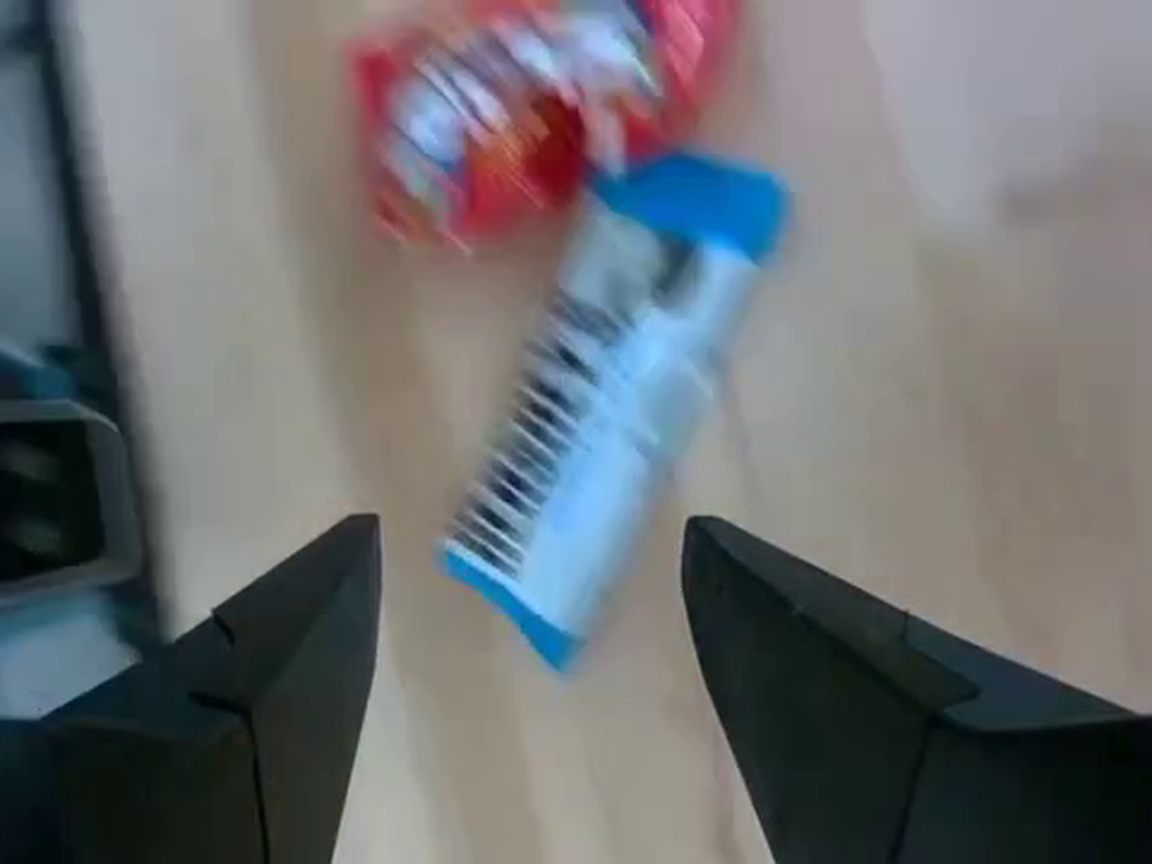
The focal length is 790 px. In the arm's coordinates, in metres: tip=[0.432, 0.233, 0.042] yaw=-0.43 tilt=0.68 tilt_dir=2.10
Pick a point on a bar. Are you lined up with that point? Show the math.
Bar: pixel (608, 433)
Spot straight below the gripper: (650, 531)
Error right in the picture ≈ -0.003 m
Error up in the picture ≈ 0.017 m
Picture right, in the arm's axes = (cos(yaw), sin(yaw)) = (cos(-0.43), sin(-0.43)) = (0.909, -0.417)
Picture up, in the arm's axes = (-sin(yaw), cos(yaw)) = (0.417, 0.909)
Move = error right × picture right + error up × picture up = -0.003 × (0.909, -0.417) + 0.017 × (0.417, 0.909) = (0.004, 0.017) m
Goal = tip + move = (0.432, 0.233) + (0.004, 0.017) = (0.436, 0.250) m
Distance to move = √(0.004² + 0.017²) = 0.017 m
Lined up (within 0.02 m)? 0.017 < 0.02, so yes
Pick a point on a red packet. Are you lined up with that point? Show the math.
Red packet: pixel (531, 109)
Spot straight below the gripper: (650, 531)
Error right in the picture ≈ -0.015 m
Error up in the picture ≈ 0.073 m
Picture right, in the arm's axes = (cos(yaw), sin(yaw)) = (cos(-0.43), sin(-0.43)) = (0.909, -0.417)
Picture up, in the arm's axes = (-sin(yaw), cos(yaw)) = (0.417, 0.909)
Move = error right × picture right + error up × picture up = -0.015 × (0.909, -0.417) + 0.073 × (0.417, 0.909) = (0.017, 0.073) m
Goal = tip + move = (0.432, 0.233) + (0.017, 0.073) = (0.449, 0.306) m
Distance to move = √(0.017² + 0.073²) = 0.075 m
Lined up (within 0.02 m)? 0.075 ≥ 0.02, so no
